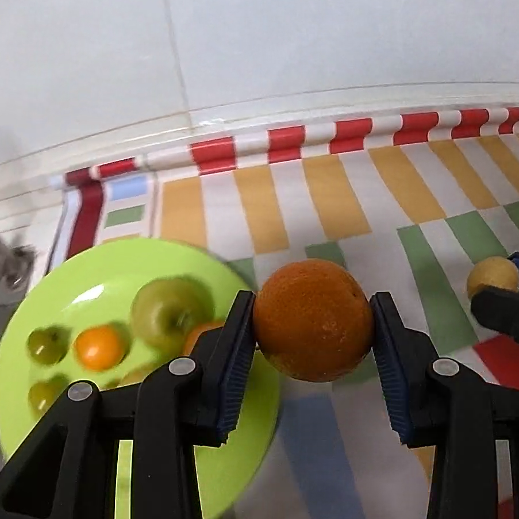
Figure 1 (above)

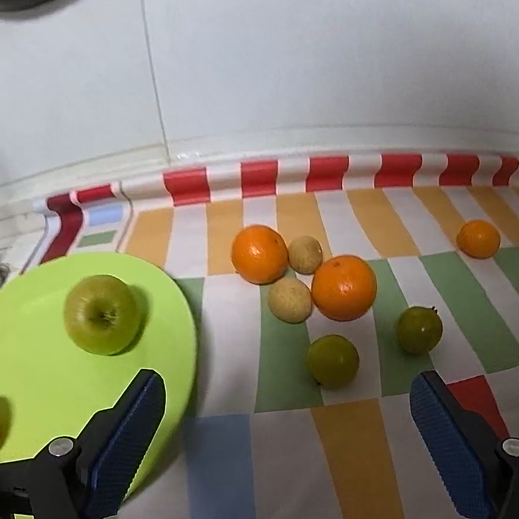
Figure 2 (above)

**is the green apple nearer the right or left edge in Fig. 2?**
left

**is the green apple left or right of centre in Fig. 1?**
left

